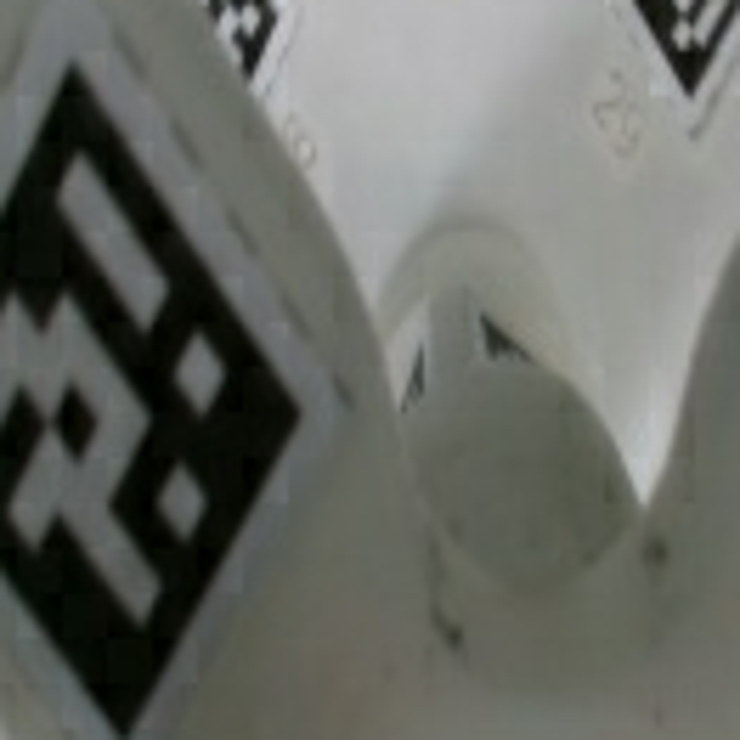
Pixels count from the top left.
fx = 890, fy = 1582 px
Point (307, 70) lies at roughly 16.4 cm from the camera.
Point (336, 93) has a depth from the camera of 16.4 cm.
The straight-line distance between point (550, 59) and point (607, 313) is 2.9 cm.
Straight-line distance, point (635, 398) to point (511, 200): 3.3 cm.
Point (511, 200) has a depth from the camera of 16.6 cm.
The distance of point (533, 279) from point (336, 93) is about 4.0 cm.
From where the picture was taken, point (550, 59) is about 16.2 cm away.
